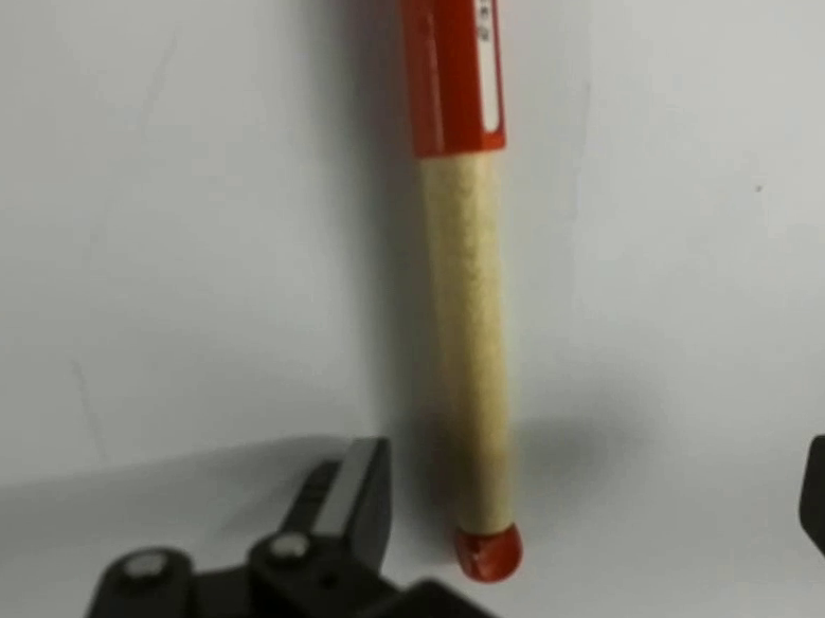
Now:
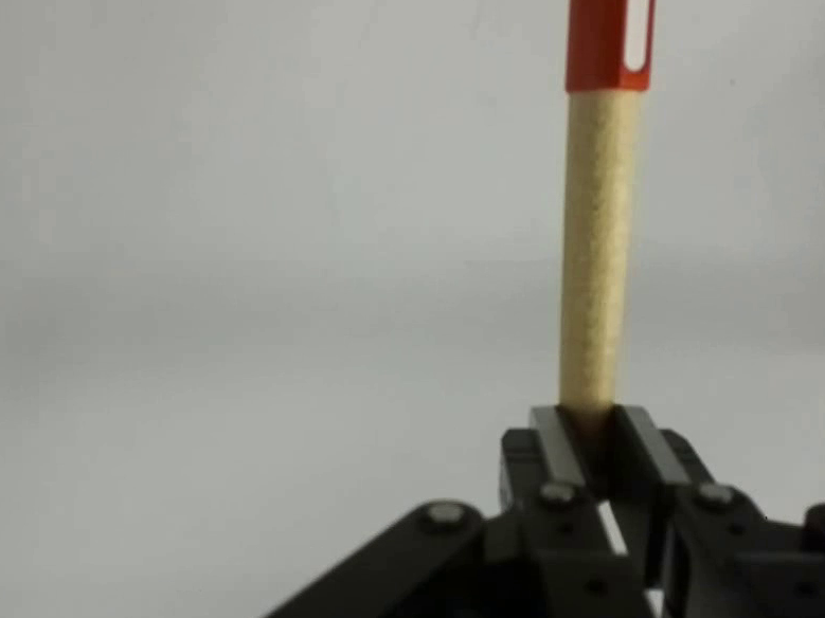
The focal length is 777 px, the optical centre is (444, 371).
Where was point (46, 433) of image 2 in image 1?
out of view
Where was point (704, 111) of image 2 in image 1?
[720, 229]
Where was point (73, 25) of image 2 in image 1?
out of view
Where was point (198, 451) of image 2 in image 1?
out of view
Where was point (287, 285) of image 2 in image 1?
[2, 585]
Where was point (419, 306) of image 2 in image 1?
hidden
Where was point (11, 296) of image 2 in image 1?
out of view
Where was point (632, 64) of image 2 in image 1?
moved
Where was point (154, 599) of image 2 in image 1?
out of view
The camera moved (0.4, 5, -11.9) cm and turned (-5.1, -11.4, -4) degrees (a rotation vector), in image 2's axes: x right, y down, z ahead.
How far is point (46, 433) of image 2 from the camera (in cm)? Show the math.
Same point in image 1: out of view, so can't triangulate
Depth ≈ 27.5 cm
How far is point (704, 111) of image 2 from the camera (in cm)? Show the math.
Same point in image 1: (720, 229)
Lens distortion: small
Without the rotation = (720, 229) rotated by (5.1, 11.4, 4) degrees = (932, 166)
Parallax in x = 932 − 704 = 228 px
Pixels from centre = 932 − 444 = 488 px
Depth = (focal length × move right − pixels from centre × move ahead) ÷ parallax = (777 × 0.4 − 488 × (-11.9)) ÷ 228 = (310.8 − (-5807.2)) ÷ 228 = 6118 ÷ 228 = 26.8 cm
